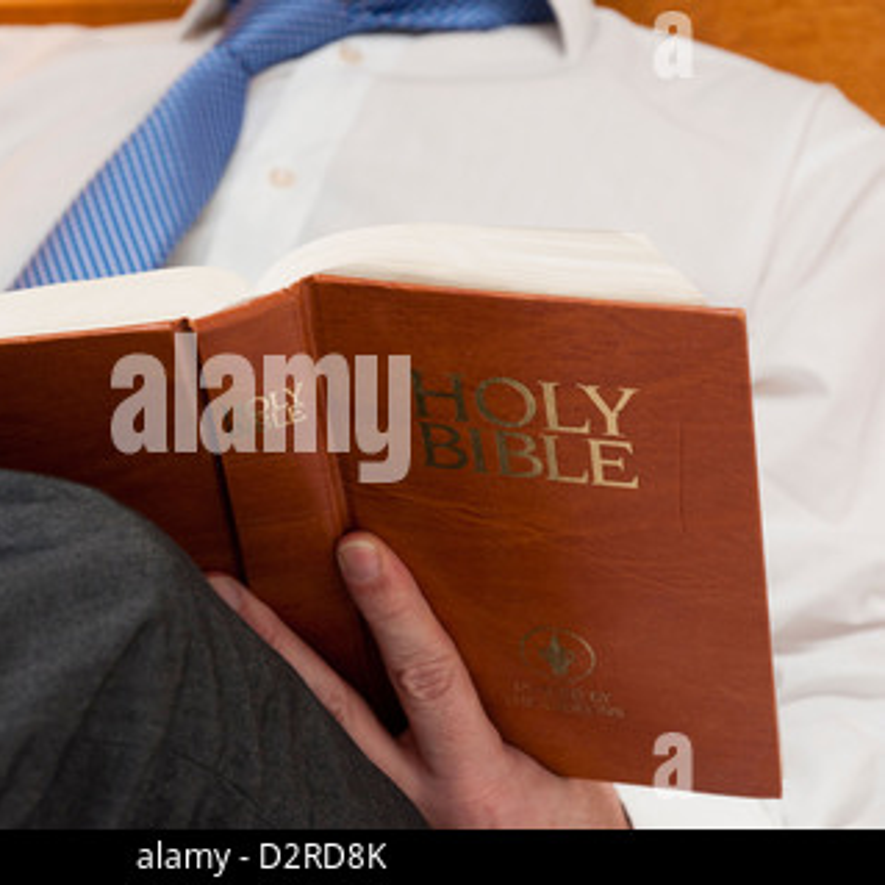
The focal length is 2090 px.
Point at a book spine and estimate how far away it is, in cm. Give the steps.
Location: (287, 475)
Edges: (242, 309), (381, 714)
Span in the image = √((381 - 242)² + (714 - 309)²) = 428 px
Real span ≈ 11.5 cm
Distance = focal length · real span / span in the image = 2090 · 11.5 / 428 = 56.2 cm
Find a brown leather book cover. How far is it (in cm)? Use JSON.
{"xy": [484, 503], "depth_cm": 55.4}
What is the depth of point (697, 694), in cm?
58.2
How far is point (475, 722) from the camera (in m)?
0.61
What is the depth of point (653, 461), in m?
0.53
